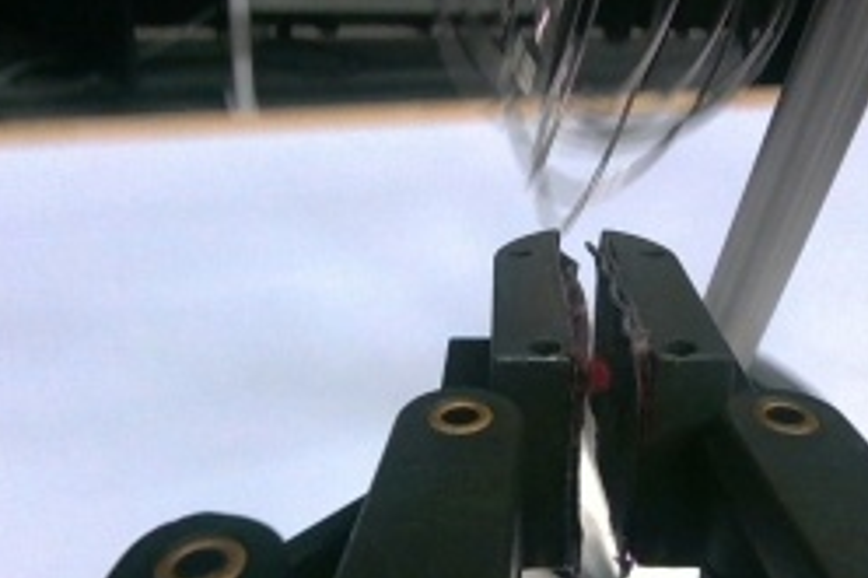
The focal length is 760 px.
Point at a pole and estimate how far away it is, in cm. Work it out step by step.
Location: (831, 99)
Edge pixels: (786, 81), (864, 113)
Size in the image = √((864 - 786)² + (113 - 81)²) = 84 px
Actual size ≈ 1.9 cm
Distance from the camera = focal length · actual size / size in the image = 760 · 1.9 / 84 = 17.2 cm
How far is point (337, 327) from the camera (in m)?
0.285
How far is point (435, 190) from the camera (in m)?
0.373
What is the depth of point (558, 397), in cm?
8.0
